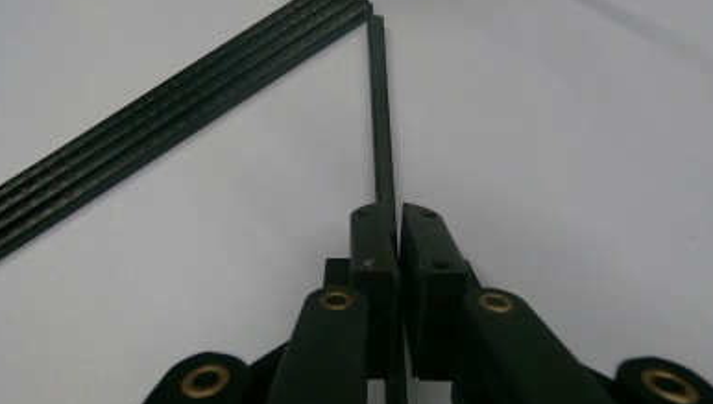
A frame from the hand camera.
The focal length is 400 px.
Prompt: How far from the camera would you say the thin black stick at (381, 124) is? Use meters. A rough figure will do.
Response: About 0.14 m

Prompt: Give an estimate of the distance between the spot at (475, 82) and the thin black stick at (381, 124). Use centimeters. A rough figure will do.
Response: About 4 cm

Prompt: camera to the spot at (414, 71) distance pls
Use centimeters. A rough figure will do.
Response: About 15 cm

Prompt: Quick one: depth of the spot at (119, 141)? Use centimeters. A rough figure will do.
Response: About 13 cm

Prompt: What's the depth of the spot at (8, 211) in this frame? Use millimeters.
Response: About 121 mm

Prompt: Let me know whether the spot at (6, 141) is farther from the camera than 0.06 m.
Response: Yes

